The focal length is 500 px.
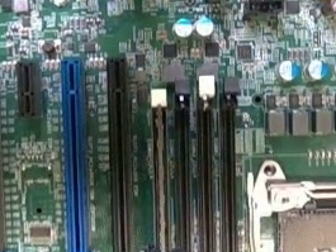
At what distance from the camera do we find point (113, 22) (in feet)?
0.753

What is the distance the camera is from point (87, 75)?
9.07 inches

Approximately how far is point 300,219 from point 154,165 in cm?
7.1

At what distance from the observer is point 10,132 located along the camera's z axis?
23.0cm

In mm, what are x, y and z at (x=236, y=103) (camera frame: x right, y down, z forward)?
(29, -10, 217)

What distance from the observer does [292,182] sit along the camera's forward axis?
234mm

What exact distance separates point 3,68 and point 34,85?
0.069 ft

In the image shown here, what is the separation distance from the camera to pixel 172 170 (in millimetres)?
230

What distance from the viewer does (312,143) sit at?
23.4 cm

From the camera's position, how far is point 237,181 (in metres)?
0.233

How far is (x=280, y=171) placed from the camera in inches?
9.19

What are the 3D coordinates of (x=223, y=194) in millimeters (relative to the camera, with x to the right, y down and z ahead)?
(25, 31, 231)

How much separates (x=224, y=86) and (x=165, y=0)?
5.1 centimetres

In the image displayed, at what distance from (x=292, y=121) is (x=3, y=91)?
5.24 inches

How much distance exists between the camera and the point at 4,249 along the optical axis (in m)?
0.230

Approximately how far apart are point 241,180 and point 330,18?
3.29 inches

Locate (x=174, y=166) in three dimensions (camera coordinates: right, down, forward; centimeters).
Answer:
(0.3, 1.9, 23.0)

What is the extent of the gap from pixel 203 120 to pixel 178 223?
4.9 cm
